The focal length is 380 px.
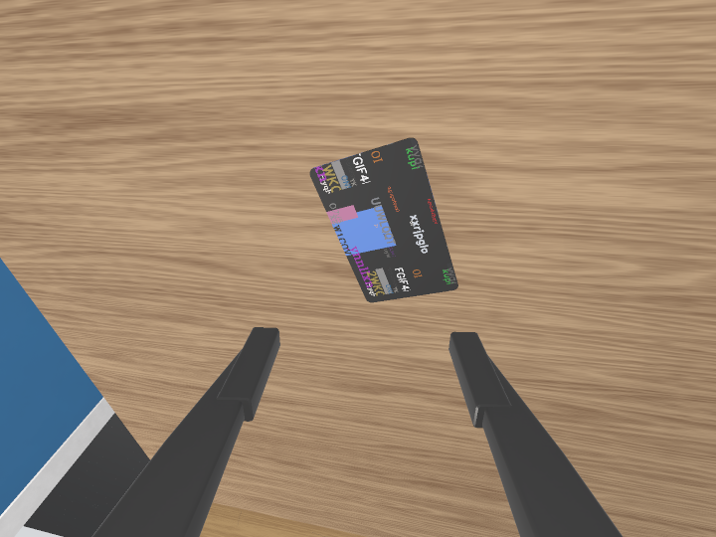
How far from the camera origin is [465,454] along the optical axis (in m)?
0.30

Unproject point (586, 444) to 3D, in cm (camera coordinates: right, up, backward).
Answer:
(15.7, -12.1, -26.0)

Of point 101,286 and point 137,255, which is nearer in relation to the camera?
point 137,255

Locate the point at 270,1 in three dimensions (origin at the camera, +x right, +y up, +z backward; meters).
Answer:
(-0.033, 0.103, -0.145)

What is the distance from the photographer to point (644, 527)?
30.6cm

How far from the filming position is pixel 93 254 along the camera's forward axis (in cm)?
25.0

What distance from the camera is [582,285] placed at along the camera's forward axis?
0.19 m

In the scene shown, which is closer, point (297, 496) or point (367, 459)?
point (367, 459)

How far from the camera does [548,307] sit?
200 millimetres

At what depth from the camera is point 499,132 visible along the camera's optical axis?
0.15 metres

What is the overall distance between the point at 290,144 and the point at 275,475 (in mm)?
355

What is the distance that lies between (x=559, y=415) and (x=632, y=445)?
0.05 m

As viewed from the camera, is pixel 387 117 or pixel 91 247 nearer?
pixel 387 117

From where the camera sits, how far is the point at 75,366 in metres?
0.58

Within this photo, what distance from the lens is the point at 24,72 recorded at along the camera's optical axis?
18.3 cm

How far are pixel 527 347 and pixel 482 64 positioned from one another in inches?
6.09

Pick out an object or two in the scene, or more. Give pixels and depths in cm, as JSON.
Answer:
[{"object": "card", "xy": [387, 222], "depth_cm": 18.9}]

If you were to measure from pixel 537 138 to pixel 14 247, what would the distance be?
334 millimetres
